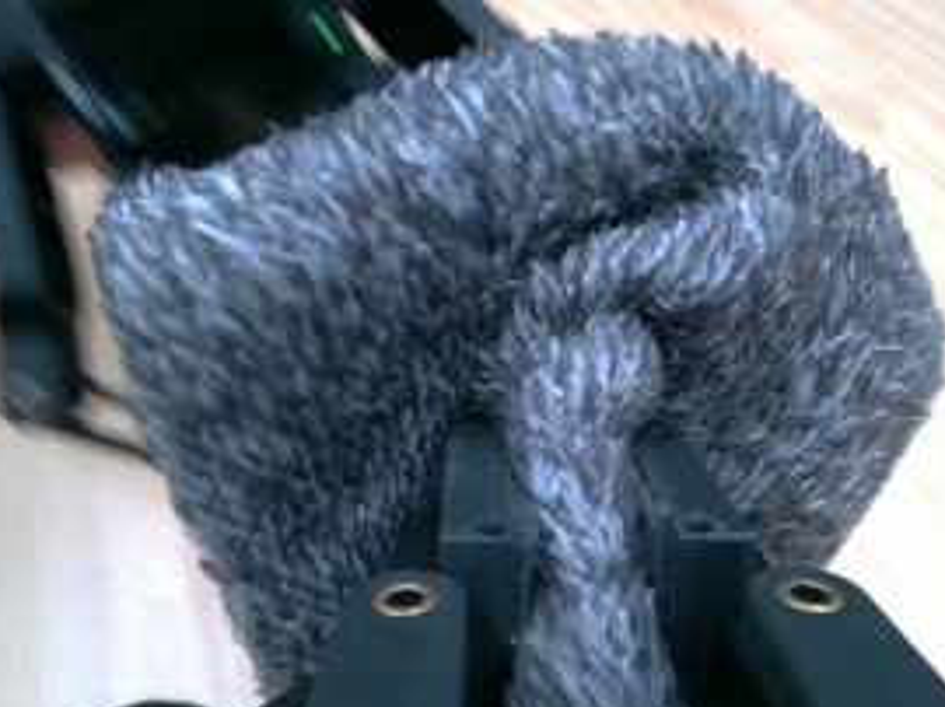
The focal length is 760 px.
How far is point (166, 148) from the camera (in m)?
0.12
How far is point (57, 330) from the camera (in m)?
0.12
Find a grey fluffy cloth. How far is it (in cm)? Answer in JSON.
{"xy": [572, 243], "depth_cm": 8.5}
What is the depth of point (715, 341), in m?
0.09
